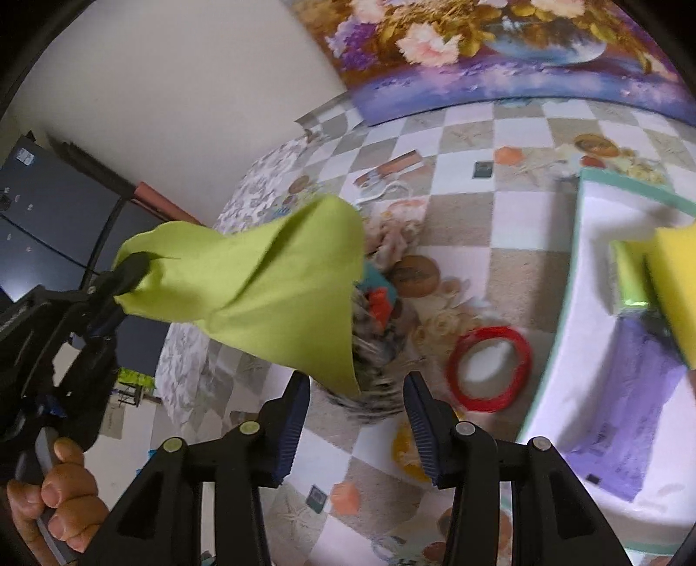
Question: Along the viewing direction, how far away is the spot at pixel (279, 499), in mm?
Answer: ~209 mm

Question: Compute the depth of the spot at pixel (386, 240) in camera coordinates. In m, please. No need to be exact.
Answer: ~0.22 m

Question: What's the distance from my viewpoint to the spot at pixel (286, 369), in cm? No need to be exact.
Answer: ~27 cm

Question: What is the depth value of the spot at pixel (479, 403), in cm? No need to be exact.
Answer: ~14 cm

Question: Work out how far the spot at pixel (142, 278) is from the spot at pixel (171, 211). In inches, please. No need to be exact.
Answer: ~59 in

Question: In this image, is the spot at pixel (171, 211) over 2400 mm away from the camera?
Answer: no

